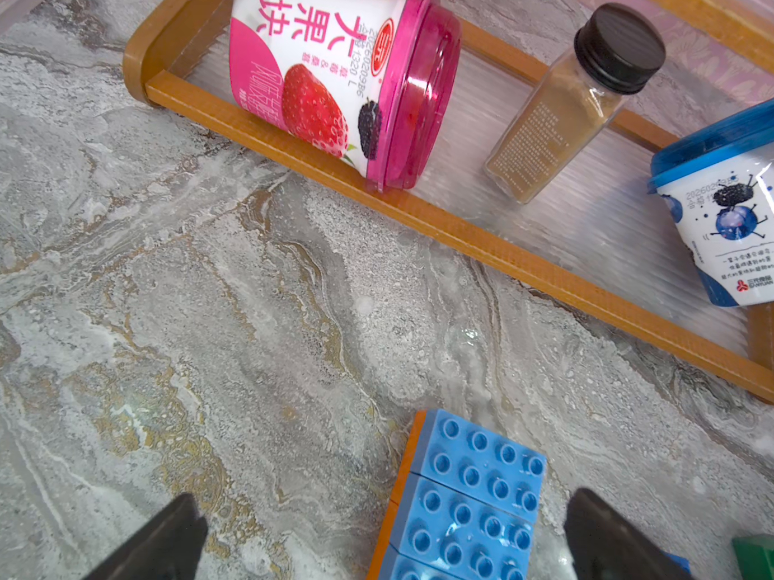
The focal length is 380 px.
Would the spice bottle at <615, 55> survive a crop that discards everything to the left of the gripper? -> yes
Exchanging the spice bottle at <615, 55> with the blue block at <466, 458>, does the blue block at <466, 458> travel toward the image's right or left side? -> right
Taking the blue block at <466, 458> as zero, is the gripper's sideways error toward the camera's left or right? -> left
